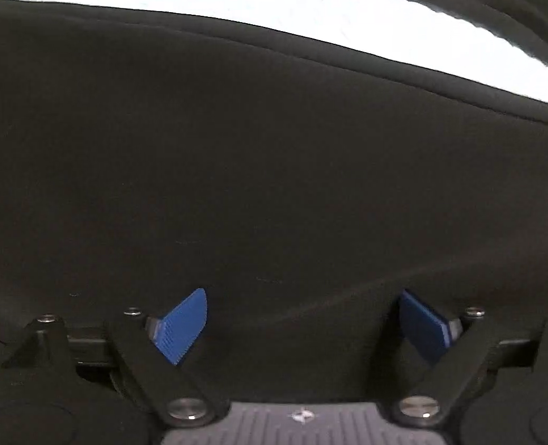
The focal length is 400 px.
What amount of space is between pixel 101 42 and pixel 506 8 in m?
0.33

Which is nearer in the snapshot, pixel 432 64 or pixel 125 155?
pixel 125 155

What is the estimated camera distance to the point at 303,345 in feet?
0.48

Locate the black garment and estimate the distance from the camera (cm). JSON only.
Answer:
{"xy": [255, 157], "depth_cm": 16.6}

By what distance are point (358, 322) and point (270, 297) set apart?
3.7 cm

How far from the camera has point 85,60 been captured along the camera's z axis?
0.17 meters

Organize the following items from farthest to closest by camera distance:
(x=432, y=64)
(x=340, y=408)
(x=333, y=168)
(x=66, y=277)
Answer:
(x=432, y=64), (x=333, y=168), (x=66, y=277), (x=340, y=408)

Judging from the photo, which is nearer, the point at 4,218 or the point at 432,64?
the point at 4,218

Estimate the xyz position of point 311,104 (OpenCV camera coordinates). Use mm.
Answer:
(17, -55, 178)

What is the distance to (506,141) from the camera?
0.20 meters

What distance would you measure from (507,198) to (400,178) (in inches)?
2.67

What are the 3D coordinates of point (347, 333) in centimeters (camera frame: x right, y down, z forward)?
(2.8, 4.4, 14.9)

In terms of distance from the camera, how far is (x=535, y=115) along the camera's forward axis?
0.21m

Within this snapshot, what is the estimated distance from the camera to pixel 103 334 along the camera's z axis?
0.310 ft

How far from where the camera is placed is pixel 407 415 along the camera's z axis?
2.34 inches

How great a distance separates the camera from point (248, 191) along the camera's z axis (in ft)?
0.53

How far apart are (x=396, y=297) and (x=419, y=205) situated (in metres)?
0.05

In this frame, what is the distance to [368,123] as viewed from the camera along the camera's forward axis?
0.18 metres
